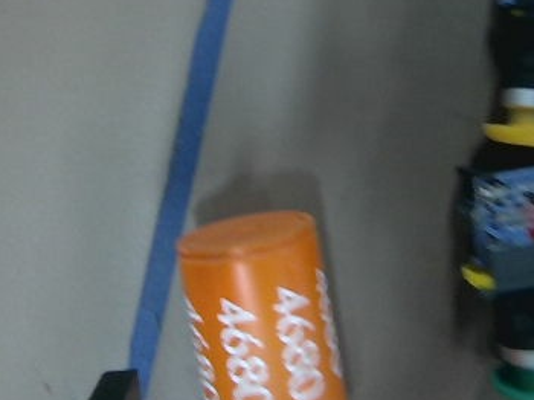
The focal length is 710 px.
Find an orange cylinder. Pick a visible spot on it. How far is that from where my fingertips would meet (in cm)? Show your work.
Where the fingertips would meet: at (350, 383), depth ~ 16.0 cm
Orange cylinder: at (255, 286), depth ~ 21.3 cm
Ahead = object depth - fingertip depth = 21.3 - 16.0 = 5.3 cm
Right of the fingertips ~ -2.4 cm
Down from the fingertips ~ -1.0 cm
Straight-line distance = sqrt(ahead**2 + right**2 + down**2) = sqrt(5.3**2 + (-2.4)**2 + (-1.0)**2) = 5.9 cm
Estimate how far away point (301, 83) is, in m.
0.25
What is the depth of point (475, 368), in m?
0.26
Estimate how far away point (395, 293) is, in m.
0.26
